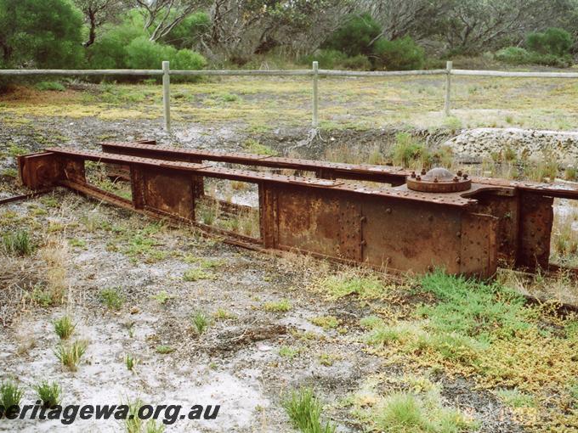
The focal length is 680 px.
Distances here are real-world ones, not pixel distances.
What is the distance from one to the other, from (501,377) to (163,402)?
201cm

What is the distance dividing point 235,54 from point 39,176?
19.5 m

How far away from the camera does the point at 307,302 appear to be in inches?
211

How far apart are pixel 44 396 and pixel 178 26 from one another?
25091 millimetres

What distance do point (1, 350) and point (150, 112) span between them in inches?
400

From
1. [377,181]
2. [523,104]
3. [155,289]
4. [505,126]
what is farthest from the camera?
[523,104]

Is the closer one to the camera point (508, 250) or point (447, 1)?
point (508, 250)

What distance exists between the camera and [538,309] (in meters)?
4.91

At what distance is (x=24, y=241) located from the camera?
6.53 m

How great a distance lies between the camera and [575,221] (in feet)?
27.5

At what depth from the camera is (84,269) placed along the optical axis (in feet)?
20.2

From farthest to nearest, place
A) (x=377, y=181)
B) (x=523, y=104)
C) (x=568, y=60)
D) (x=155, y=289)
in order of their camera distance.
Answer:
(x=568, y=60), (x=523, y=104), (x=377, y=181), (x=155, y=289)

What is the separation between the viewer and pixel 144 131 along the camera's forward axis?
12.0 metres

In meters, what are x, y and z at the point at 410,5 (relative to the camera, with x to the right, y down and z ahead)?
(5.74, -10.01, 32.12)

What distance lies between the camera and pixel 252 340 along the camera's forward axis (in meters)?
4.64

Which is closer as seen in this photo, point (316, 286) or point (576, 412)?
point (576, 412)

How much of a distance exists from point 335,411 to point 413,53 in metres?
26.0

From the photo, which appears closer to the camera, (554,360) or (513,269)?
(554,360)

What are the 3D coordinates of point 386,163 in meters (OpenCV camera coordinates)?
(1.58, -0.86, 10.97)

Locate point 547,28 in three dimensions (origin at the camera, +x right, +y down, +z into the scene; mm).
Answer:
(13975, -10167, 36715)

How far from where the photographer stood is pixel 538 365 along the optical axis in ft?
13.6

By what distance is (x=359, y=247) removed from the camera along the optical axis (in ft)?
19.6

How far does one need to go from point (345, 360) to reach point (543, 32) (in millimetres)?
35366
